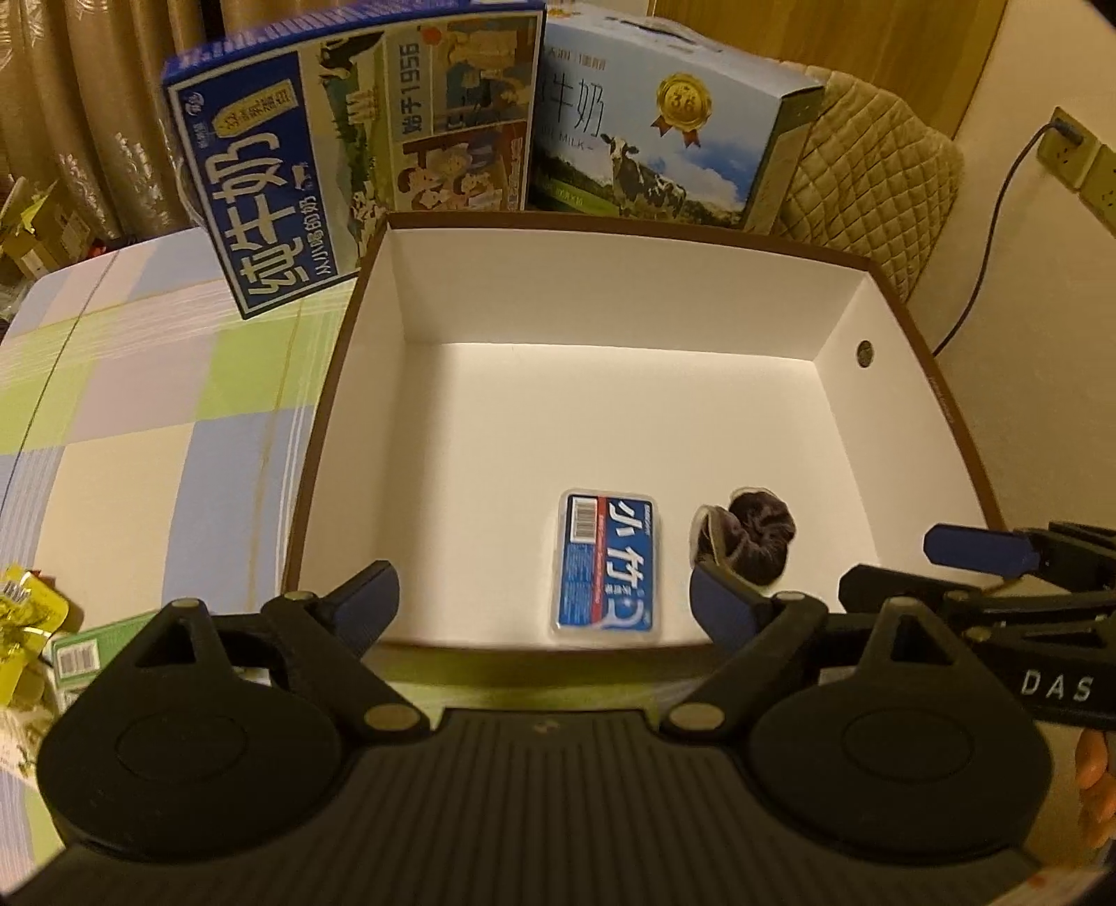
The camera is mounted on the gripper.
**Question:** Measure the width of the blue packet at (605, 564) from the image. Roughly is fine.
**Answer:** approximately 50 mm

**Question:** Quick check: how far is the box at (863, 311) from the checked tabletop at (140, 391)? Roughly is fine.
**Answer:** approximately 583 mm

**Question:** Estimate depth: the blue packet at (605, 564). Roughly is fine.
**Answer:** approximately 267 mm

